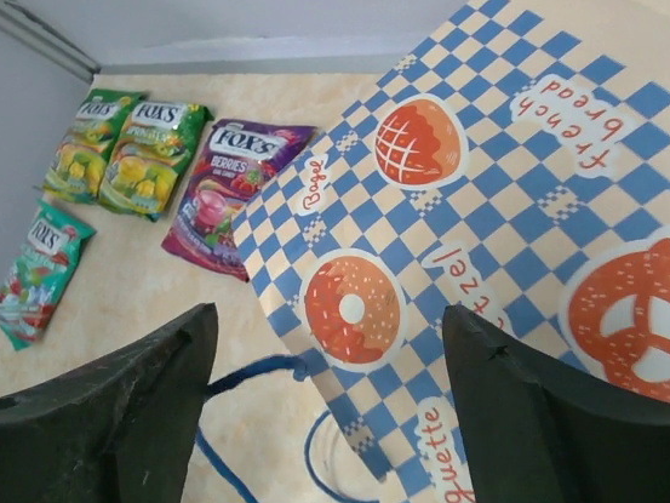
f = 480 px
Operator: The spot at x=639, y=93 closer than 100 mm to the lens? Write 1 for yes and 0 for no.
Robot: 0
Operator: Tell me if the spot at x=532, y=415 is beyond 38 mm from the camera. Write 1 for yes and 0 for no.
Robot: 1
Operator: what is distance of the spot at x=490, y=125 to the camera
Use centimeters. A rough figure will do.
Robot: It's roughly 20 cm from the lens.
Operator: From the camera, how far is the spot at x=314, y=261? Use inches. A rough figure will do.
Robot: The camera is 9 in from the spot at x=314, y=261.
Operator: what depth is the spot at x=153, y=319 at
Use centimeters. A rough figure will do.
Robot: The camera is 51 cm from the spot at x=153, y=319.
